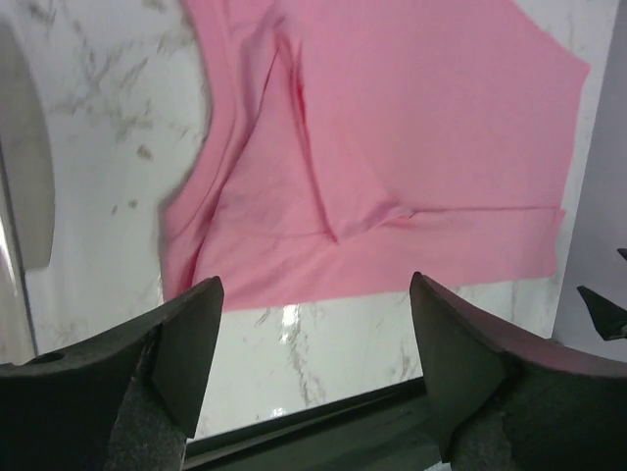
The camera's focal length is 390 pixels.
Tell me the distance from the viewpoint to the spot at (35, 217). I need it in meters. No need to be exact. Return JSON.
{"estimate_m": 0.22}
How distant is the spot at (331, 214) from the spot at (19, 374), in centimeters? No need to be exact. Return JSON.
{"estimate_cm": 31}
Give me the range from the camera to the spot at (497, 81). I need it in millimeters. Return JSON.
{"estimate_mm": 474}
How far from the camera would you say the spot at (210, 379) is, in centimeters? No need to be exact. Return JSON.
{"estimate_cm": 30}
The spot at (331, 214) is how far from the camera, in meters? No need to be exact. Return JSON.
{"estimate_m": 0.35}
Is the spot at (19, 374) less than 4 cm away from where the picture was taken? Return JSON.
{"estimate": false}
